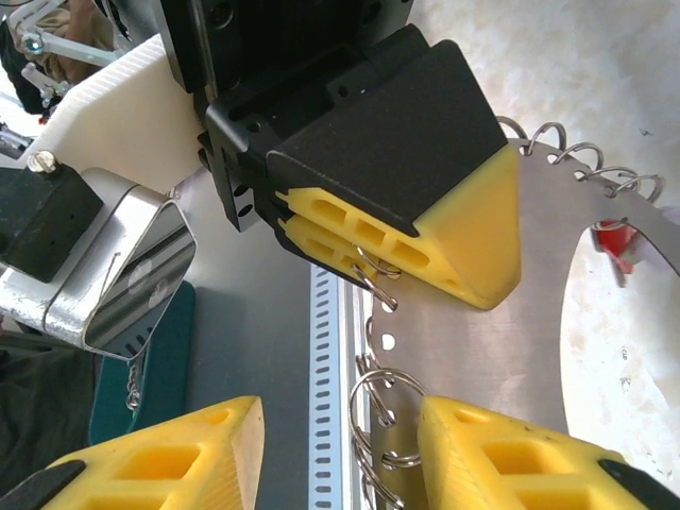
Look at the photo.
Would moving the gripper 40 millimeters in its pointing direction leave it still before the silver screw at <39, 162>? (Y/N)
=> N.
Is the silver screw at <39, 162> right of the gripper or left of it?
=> Left.
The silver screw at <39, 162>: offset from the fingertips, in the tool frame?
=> Left by 63 millimeters, up by 53 millimeters, forward by 18 millimeters.
